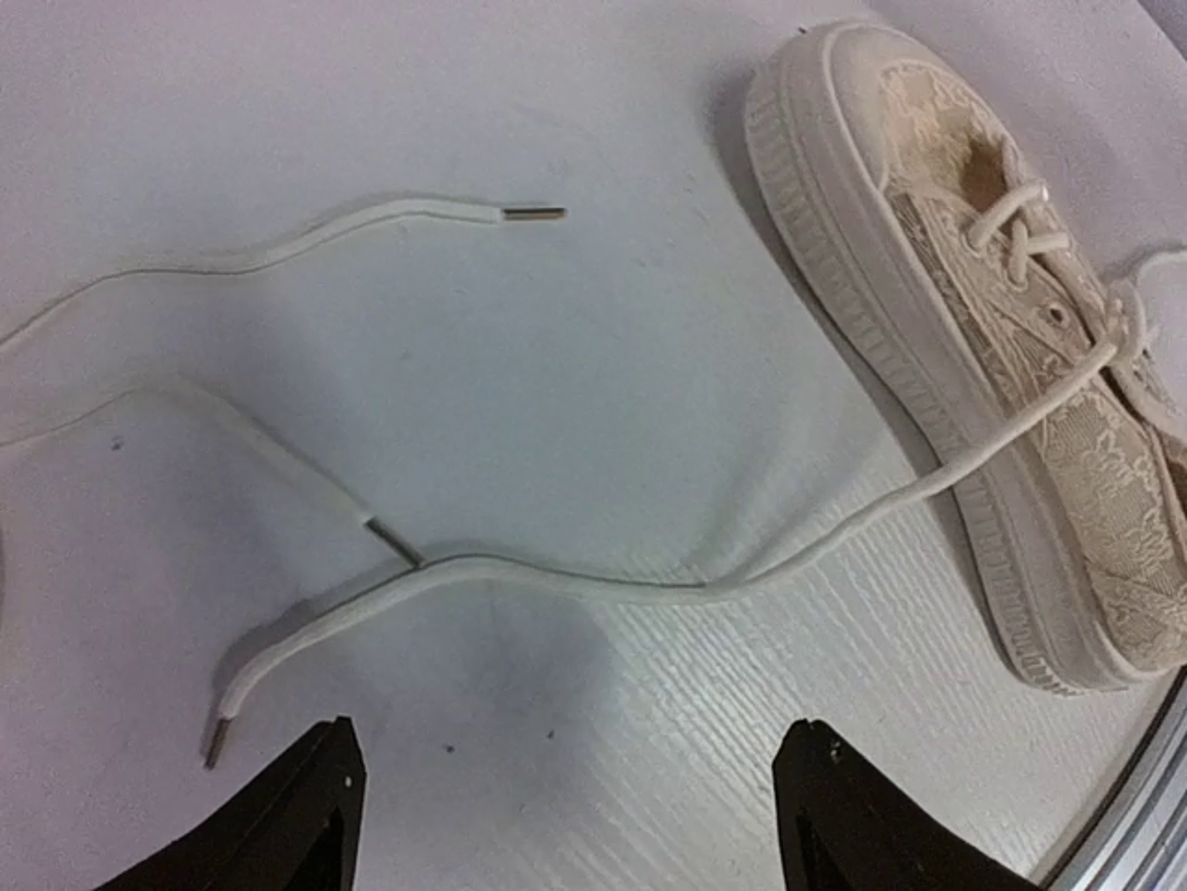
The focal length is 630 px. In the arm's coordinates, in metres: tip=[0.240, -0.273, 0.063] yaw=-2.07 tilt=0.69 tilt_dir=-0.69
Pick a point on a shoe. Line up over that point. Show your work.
Shoe: pixel (917, 221)
Where the gripper would land: (541, 686)
Gap right in the picture ≈ 0.094 m
Gap up in the picture ≈ 0.117 m
Picture right, in the arm's axes = (cos(yaw), sin(yaw)) = (cos(-2.07), sin(-2.07)) = (-0.479, -0.878)
Picture up, in the arm's axes = (-sin(yaw), cos(yaw)) = (0.878, -0.479)
Move = gap right · picture right + gap up · picture up = 0.094 · (-0.479, -0.878) + 0.117 · (0.878, -0.479) = (0.058, -0.139) m
Goal = tip + move = (0.240, -0.273) + (0.058, -0.139) = (0.298, -0.412) m
Distance to move = √(0.058² + (-0.139)²) = 0.151 m
Lined up already (within 0.02 m)? 0.151 ≥ 0.02, so no
